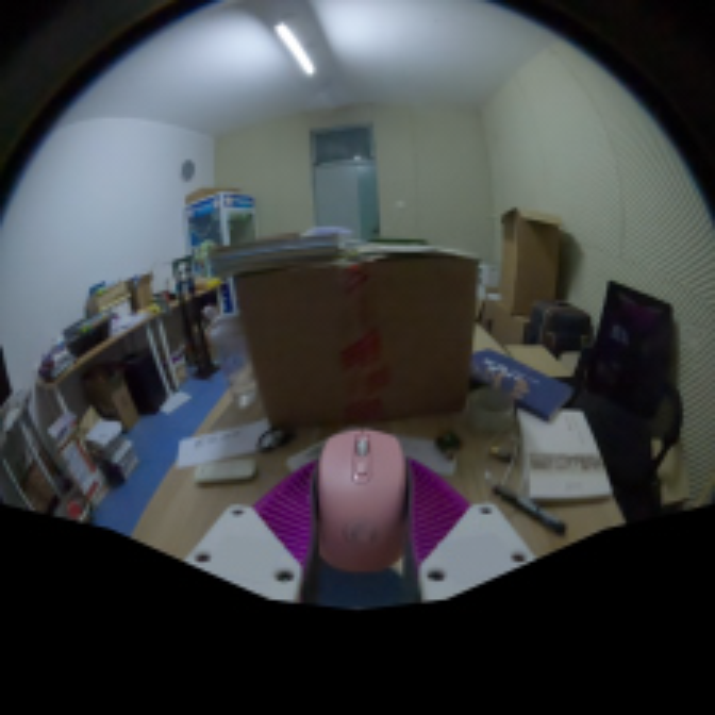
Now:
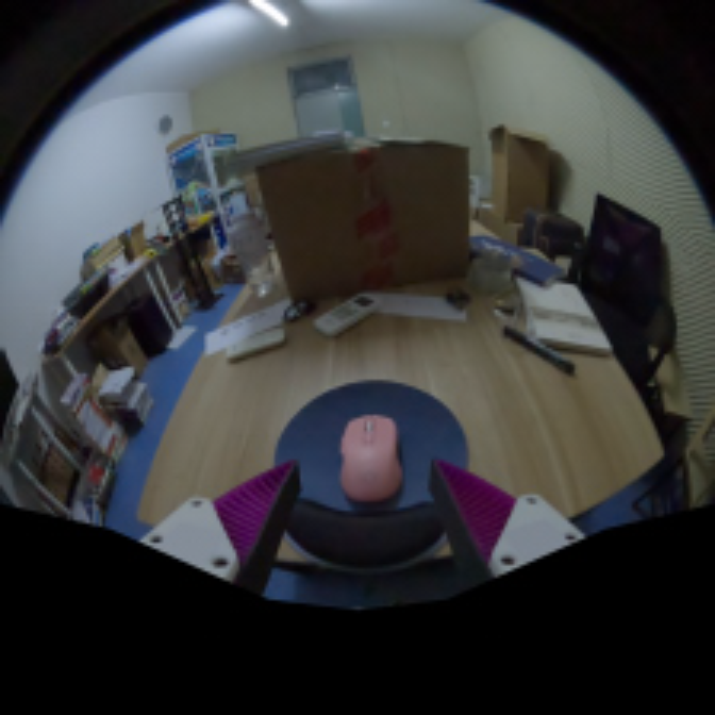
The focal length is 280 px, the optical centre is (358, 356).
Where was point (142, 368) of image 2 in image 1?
[132, 423]
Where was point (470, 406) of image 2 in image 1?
hidden
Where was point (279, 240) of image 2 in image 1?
[256, 361]
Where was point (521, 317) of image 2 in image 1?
[517, 466]
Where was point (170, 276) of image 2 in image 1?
[172, 336]
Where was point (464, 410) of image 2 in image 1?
hidden
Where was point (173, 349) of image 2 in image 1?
[166, 413]
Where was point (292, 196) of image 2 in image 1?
[271, 315]
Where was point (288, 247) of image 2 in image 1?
[266, 371]
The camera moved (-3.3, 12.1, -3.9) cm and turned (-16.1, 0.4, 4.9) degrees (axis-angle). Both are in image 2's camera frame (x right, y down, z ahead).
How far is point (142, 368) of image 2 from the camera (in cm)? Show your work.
Match in image 1: (132, 423)
Lens distortion: too large to triangulate
Depth by eye: about 176.4 cm
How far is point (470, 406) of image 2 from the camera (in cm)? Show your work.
Match in image 1: hidden, so can't triangulate
Depth by eye: about 34.2 cm
